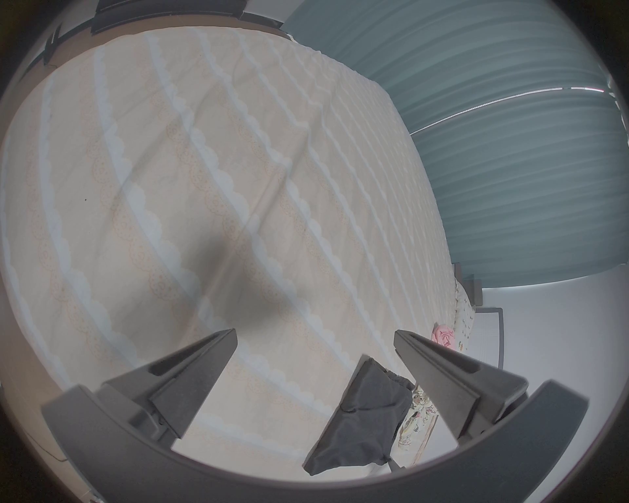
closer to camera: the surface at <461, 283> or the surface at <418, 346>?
The surface at <418, 346>.

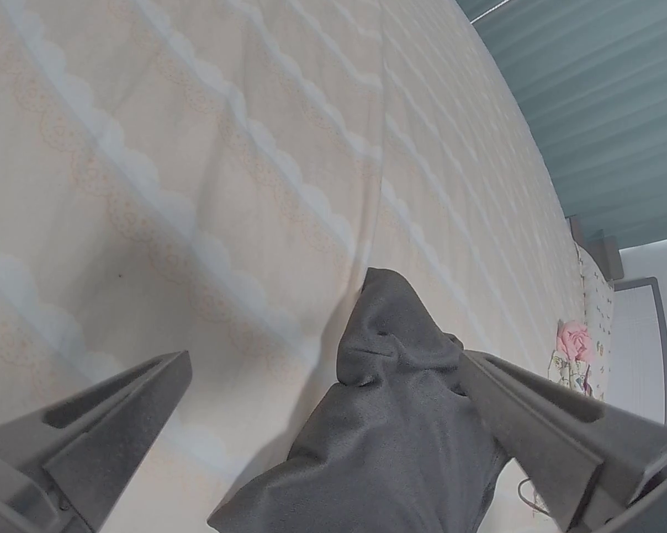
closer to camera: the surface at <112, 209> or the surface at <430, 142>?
The surface at <112, 209>.

